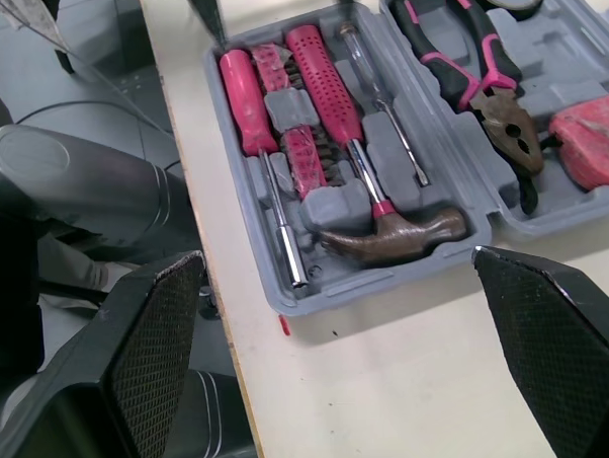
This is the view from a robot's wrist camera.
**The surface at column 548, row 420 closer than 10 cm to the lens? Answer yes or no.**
yes

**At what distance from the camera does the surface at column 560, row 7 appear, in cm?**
26.2 cm

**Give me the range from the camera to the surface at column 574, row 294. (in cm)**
6.8 cm

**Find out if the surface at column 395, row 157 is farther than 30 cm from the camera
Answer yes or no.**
no

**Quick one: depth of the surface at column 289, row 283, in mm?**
208 mm

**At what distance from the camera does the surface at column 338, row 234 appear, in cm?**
21.0 cm

